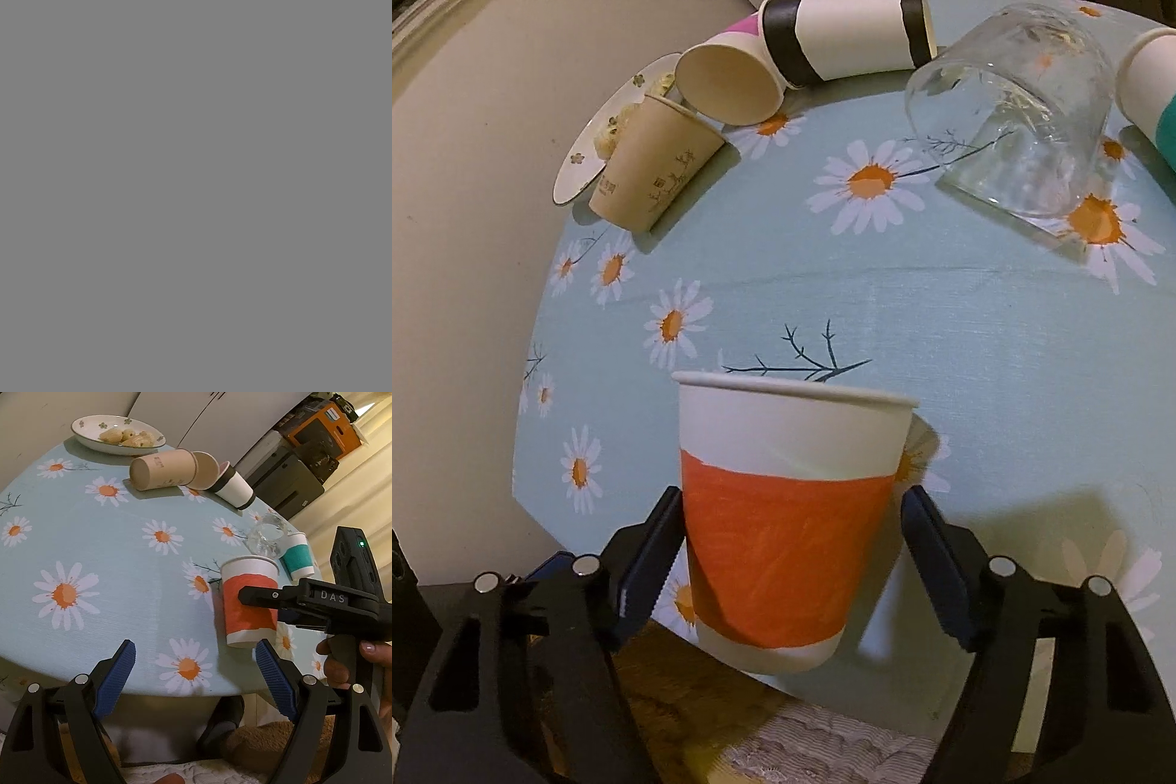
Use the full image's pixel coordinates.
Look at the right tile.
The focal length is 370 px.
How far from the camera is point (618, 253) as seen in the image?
25.9 cm

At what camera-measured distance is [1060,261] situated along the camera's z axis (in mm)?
107

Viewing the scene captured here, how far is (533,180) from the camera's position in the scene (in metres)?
0.486

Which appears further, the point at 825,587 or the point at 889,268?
the point at 889,268

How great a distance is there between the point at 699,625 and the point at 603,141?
1.296 ft

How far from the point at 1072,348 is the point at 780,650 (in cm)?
14.1

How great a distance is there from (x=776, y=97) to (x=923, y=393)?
198 millimetres

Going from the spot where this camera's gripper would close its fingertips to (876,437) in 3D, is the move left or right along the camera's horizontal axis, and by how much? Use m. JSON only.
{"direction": "right", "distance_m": 0.020}

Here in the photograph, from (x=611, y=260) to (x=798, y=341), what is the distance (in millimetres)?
195

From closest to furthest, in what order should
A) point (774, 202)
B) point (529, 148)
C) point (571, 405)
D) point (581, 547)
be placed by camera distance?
point (774, 202) < point (581, 547) < point (571, 405) < point (529, 148)

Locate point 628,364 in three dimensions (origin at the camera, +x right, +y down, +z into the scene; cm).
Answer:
(-10.0, -1.8, 22.3)

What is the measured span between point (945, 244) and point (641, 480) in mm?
198

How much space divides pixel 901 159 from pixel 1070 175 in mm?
83

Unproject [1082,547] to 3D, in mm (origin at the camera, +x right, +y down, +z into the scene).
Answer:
(104, 53, 89)

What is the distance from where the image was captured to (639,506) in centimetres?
19.8

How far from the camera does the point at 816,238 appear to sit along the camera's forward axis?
0.542ft

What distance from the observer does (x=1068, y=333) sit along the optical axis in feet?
0.339

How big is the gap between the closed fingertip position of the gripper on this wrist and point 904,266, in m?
0.103

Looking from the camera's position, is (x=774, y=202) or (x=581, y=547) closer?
(x=774, y=202)

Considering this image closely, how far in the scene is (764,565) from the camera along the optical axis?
0.296 feet

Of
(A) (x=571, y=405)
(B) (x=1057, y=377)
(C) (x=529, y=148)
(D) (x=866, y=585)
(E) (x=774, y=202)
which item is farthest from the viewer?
(C) (x=529, y=148)

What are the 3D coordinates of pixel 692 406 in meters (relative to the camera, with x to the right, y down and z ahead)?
(-0.024, 0.004, 0.097)

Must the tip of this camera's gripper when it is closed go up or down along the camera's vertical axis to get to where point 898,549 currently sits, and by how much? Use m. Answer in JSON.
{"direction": "down", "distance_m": 0.019}

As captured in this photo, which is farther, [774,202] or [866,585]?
[774,202]

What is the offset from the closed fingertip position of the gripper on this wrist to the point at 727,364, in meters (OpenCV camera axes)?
(-0.031, -0.053, 0.051)

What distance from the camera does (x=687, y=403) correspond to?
9.9 cm

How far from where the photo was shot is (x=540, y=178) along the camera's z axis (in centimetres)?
49.4
